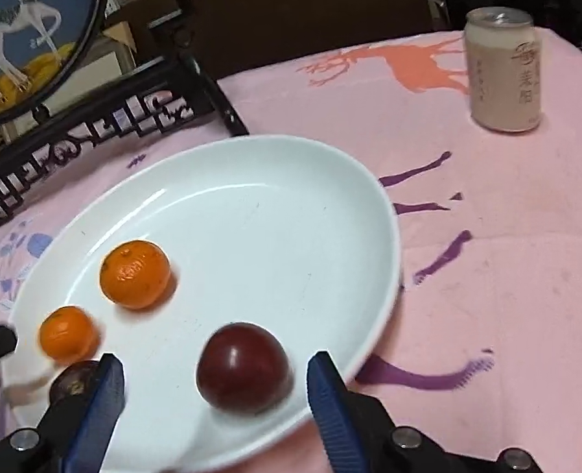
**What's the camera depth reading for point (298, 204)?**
26.7 centimeters

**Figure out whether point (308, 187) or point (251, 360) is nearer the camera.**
point (251, 360)

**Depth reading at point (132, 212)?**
30.7 centimeters

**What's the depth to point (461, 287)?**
19.7 centimeters

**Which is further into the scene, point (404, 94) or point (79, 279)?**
point (404, 94)

